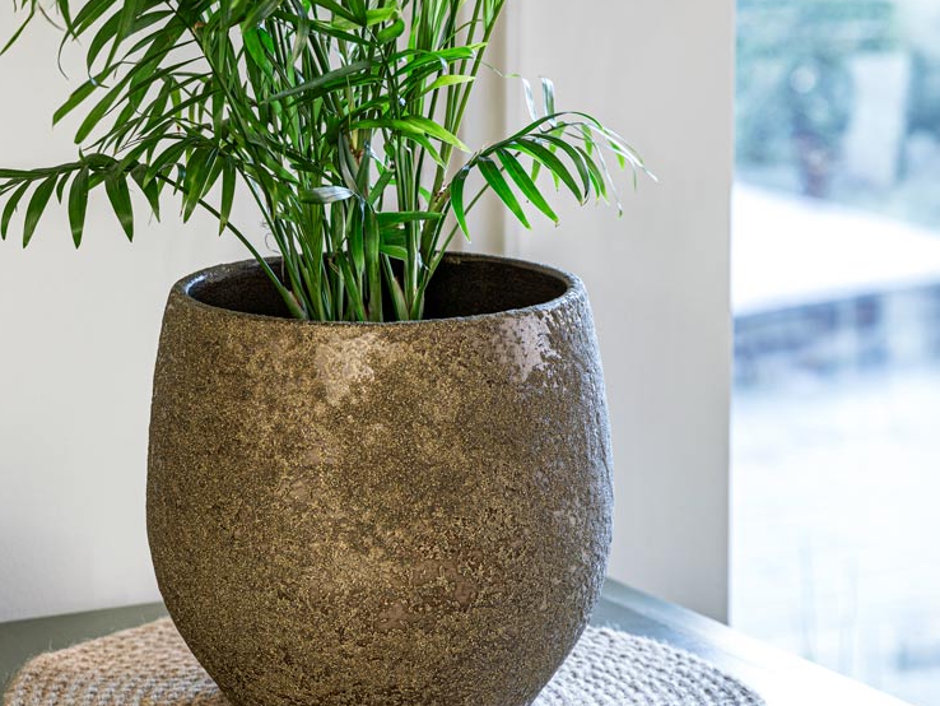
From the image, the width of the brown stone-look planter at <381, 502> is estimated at 0.8 ft.
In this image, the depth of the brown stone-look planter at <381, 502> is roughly 3.9 ft.
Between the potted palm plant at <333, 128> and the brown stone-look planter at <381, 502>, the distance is 0.6 ft.
